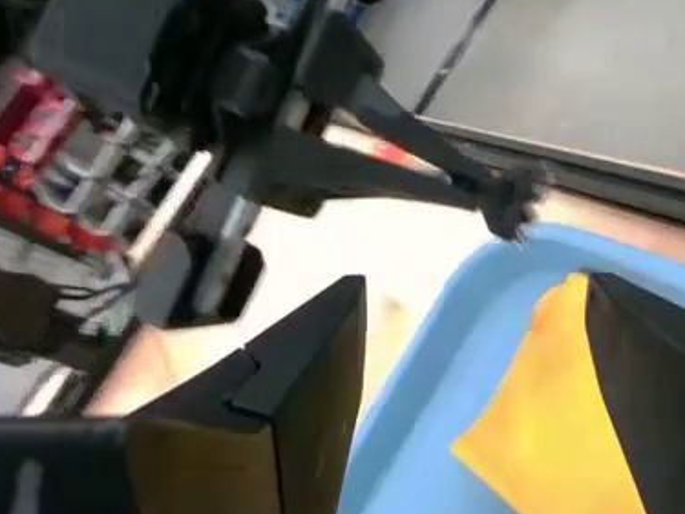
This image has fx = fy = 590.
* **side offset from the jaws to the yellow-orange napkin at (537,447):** Right 4.6 centimeters
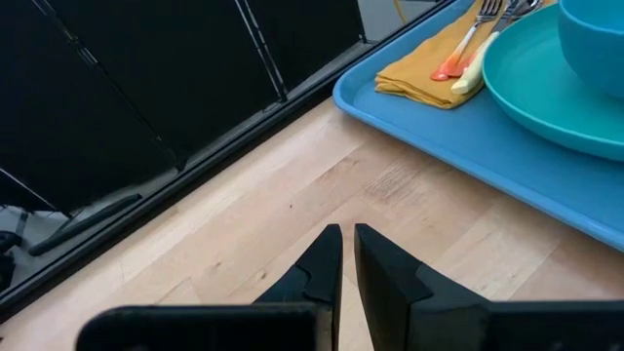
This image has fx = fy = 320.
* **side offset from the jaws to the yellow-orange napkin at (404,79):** Right 9.3 centimeters
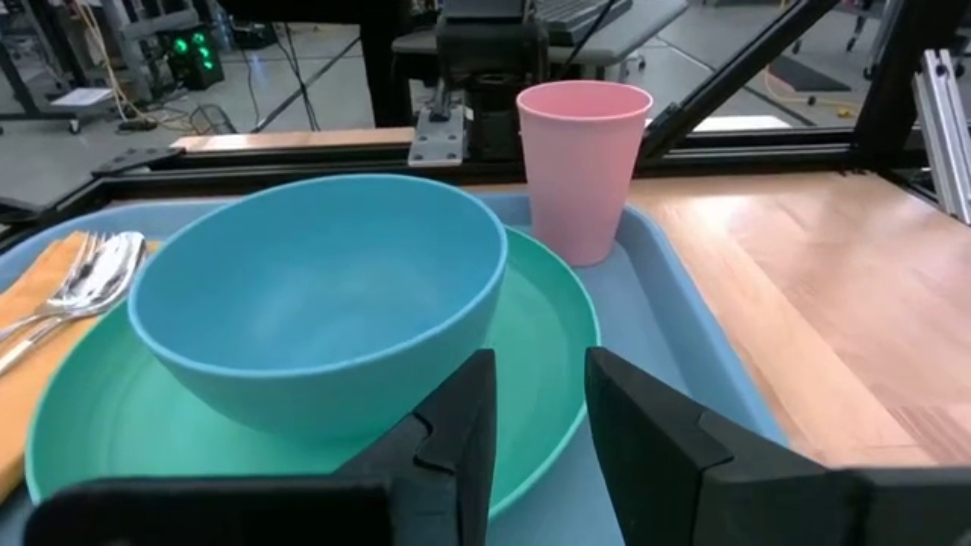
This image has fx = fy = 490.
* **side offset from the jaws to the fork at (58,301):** Left 28.0 centimeters
